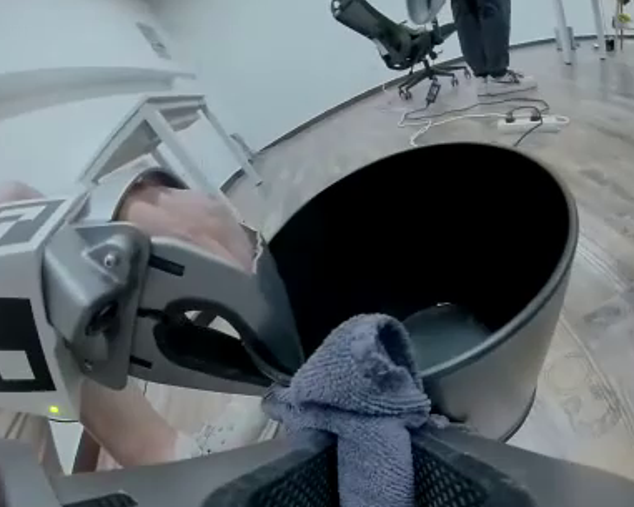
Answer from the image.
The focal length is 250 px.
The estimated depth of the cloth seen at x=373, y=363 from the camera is 7.4 centimeters.
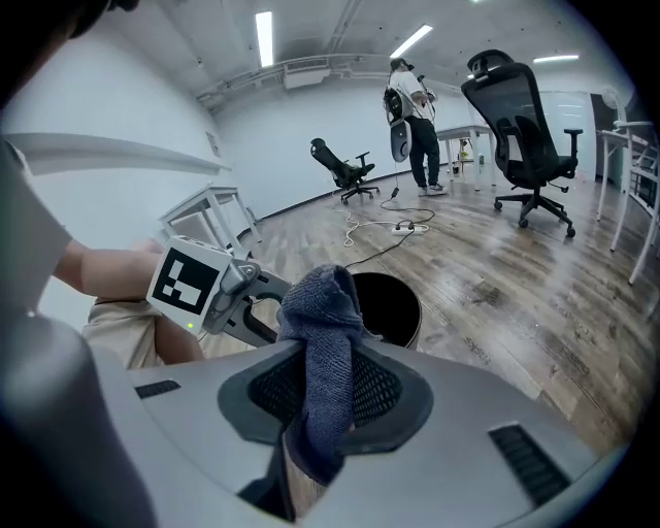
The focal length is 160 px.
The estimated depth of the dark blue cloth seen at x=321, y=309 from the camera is 8.6 centimeters.
